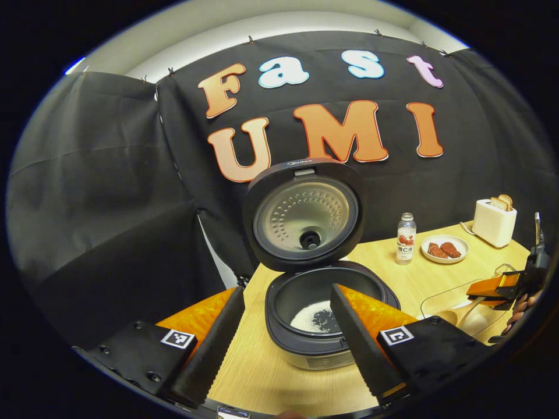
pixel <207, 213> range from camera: 96.6 centimeters
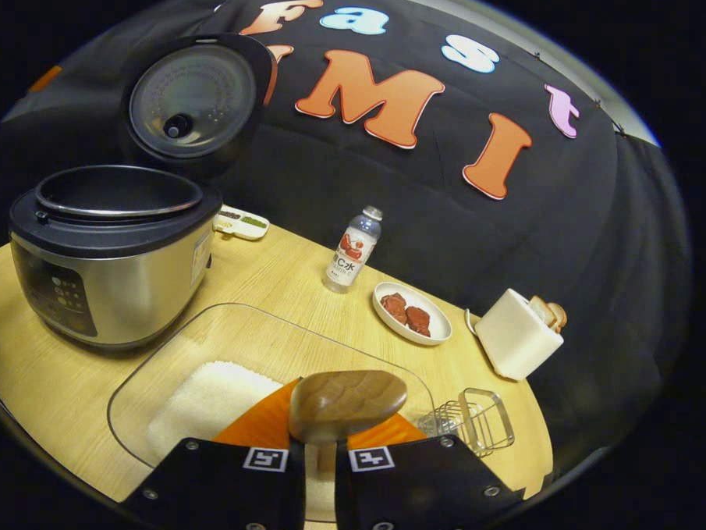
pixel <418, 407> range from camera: 28.8 centimeters
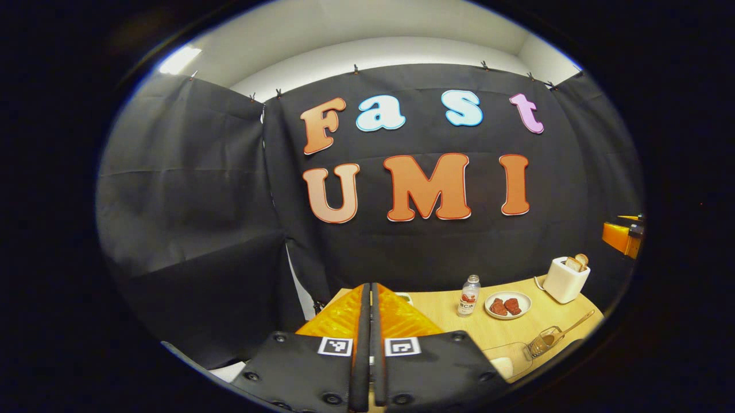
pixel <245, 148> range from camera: 80.9 centimeters
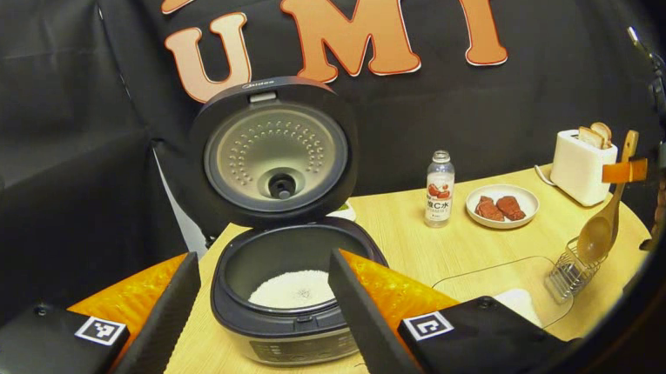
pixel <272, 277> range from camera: 42.6 centimeters
